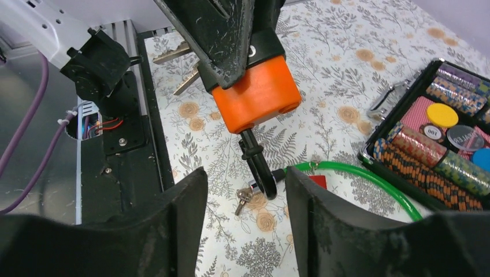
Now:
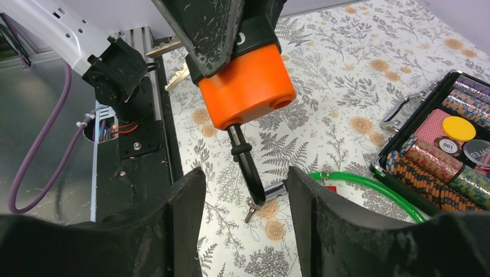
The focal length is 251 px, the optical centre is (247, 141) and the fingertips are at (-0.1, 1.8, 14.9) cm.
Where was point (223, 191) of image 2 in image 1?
[213, 184]
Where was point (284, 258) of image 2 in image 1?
[276, 248]
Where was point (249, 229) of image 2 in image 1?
[240, 221]
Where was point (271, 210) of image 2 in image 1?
[261, 201]
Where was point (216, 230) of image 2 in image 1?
[206, 224]
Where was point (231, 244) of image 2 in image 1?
[223, 237]
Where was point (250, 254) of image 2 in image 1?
[241, 246]
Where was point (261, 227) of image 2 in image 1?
[252, 218]
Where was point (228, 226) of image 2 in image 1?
[219, 219]
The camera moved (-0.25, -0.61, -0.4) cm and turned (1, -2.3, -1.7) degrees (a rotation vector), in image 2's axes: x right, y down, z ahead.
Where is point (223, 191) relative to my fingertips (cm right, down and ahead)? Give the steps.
In image 1: (213, 184)
Lens distortion: small
With the camera's turn undone = (213, 184) rotated by (-1, 2.3, 1.7) degrees = (222, 187)
Parallax in y = 187 - 191 = -4 px, too small to triangulate
Depth by eye ≈ 40.4 cm
Right of the camera = (x - centre x) * depth / focal length = (223 - 247) * 40.4 / 251 = -3.9 cm
Down from the camera = (y - centre y) * depth / focal length = (191 - 141) * 40.4 / 251 = 8.0 cm
Offset = (right, down, depth) - fingertips = (-3.9, 8.0, 40.4) - (-0.1, 1.8, 14.9) = (-3.8, 6.2, 25.5) cm
Between the fingers? no
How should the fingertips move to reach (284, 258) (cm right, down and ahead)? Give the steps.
In image 1: (276, 248)
Lens distortion: small
With the camera's turn undone = (276, 248) rotated by (-1, 2.3, 1.7) degrees = (283, 255)
Parallax in y = 255 - 258 = -3 px, too small to triangulate
Depth by eye ≈ 34.6 cm
Right of the camera ≈ 5.2 cm
Down from the camera ≈ 16.3 cm
Offset = (right, down, depth) - fingertips = (5.2, 16.3, 34.6) - (-0.1, 1.8, 14.9) = (5.3, 14.5, 19.7) cm
Between the fingers? no
